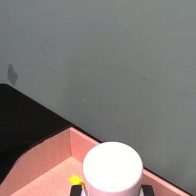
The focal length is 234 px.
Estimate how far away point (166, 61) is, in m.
0.360
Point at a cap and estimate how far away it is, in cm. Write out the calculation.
Pixel: (112, 169)
Edges: (83, 177), (141, 177)
Size in pixels = 141 − 83 = 58 px
Physical size ≈ 3.1 cm
Distance from the camera = focal length × physical size / size in pixels = 234 × 3.1 / 58 = 12.5 cm
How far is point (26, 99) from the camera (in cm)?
70.4
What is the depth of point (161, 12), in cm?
33.5
